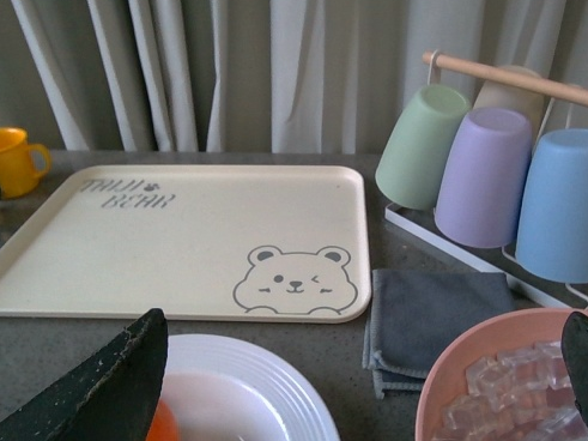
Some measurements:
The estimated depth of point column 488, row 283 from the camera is 0.41 metres.
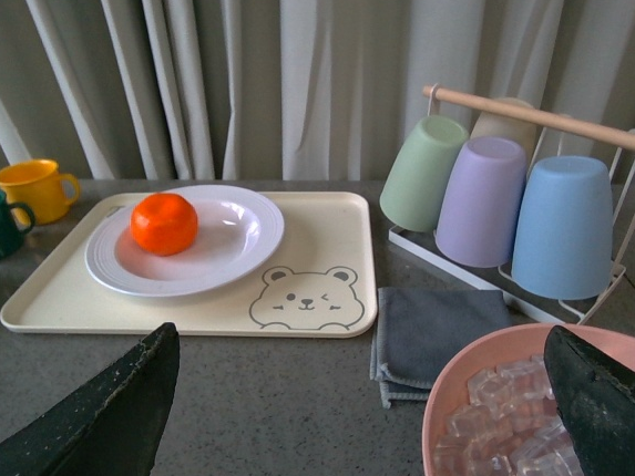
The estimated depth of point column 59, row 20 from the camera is 0.58 metres.
